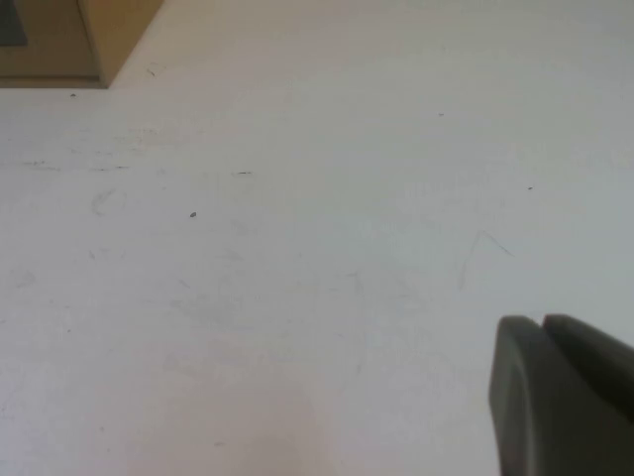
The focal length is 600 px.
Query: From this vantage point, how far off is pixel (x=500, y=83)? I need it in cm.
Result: 41.4 centimeters
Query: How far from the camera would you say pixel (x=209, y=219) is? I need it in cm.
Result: 32.1 centimeters
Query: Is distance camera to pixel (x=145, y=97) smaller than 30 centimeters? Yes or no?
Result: No
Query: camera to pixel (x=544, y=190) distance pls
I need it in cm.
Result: 32.7 centimeters
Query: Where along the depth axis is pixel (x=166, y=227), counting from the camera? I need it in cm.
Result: 31.8 centimeters
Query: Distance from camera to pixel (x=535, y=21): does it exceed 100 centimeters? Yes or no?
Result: No
